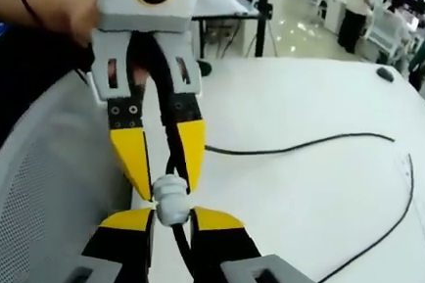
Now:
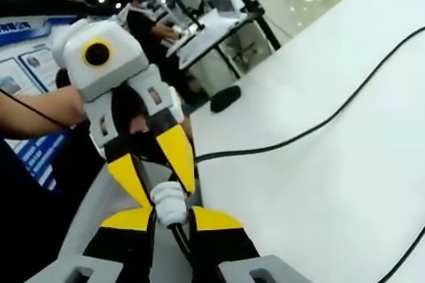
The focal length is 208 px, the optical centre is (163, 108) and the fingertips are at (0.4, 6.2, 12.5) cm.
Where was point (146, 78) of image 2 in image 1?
[179, 45]
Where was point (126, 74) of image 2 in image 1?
[162, 27]
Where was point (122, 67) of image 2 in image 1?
[166, 18]
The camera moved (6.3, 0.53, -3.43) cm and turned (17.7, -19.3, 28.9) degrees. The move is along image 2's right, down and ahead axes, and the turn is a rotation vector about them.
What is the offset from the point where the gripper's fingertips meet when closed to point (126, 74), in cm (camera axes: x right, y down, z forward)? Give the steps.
Same point in image 1: (162, 27)
Lens distortion: small
With the camera's turn undone = (162, 27) rotated by (-17.7, 19.3, -28.9) degrees = (207, 85)
Shift in x = 207 - 126 = 81 px
Pixels from centre = 207 - 163 = 44 px
Depth = (focal length * move right - pixels from centre * move ahead) / shift = (208 * 6.3 - 44 * (-3.43)) / 81 = (1310.4 - (-150.92)) / 81 = 1461.32 / 81 = 18.0 cm
Right of the camera = (x - centre x) * depth / focal length = (126 - 163) * 18.0 / 208 = -3.2 cm
Down from the camera = (y - centre y) * depth / focal length = (74 - 108) * 18.0 / 208 = -2.9 cm
From the fingertips = (right, down, depth) - fingertips = (-3.2, -2.9, 18.0) - (0.4, 6.2, 12.5) = (-3.6, -9.1, 5.5) cm
Between the fingers? no
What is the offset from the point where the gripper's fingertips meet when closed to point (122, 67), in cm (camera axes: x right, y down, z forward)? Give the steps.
Same point in image 1: (166, 18)
Lens distortion: small
With the camera's turn undone = (166, 18) rotated by (-17.7, 19.3, -28.9) degrees = (206, 76)
Shift in x = 206 - 122 = 84 px
Pixels from centre = 206 - 163 = 43 px
Depth = (focal length * move right - pixels from centre * move ahead) / shift = (208 * 6.3 - 43 * (-3.43)) / 84 = (1310.4 - (-147.49)) / 84 = 1457.89 / 84 = 17.4 cm
Right of the camera ~ -3.5 cm
Down from the camera ~ -3.6 cm
From the fingertips = (right, down, depth) - fingertips = (-3.5, -3.6, 17.4) - (0.4, 6.2, 12.5) = (-3.9, -9.8, 4.9) cm
Between the fingers? no
